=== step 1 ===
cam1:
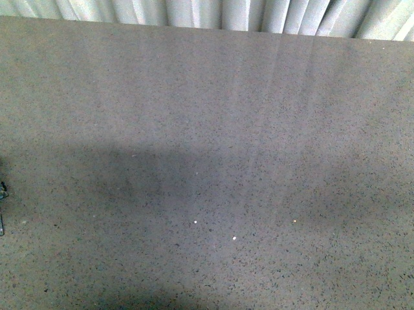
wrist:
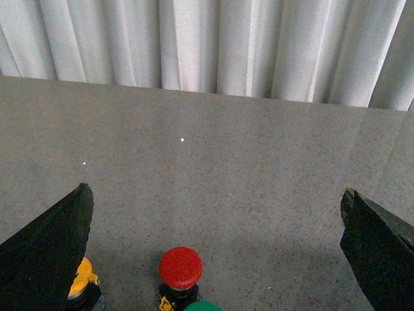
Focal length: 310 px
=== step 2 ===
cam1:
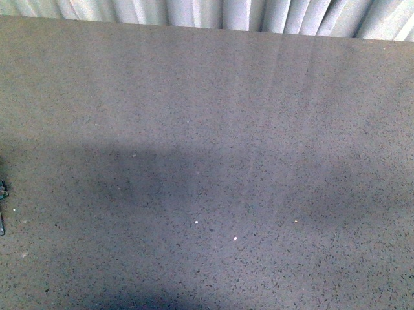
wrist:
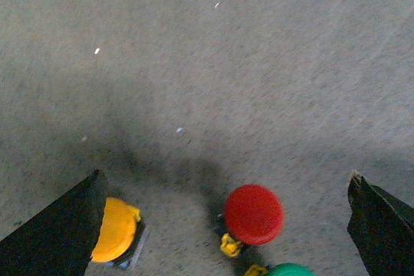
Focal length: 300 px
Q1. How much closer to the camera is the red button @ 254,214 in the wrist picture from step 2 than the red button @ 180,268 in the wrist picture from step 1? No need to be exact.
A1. 7 cm

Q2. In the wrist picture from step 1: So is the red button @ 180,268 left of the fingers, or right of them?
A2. left

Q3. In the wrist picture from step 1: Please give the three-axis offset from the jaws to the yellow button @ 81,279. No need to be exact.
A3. left 10 cm, down 17 cm, forward 8 cm

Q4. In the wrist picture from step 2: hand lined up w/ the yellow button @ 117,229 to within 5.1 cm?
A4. no

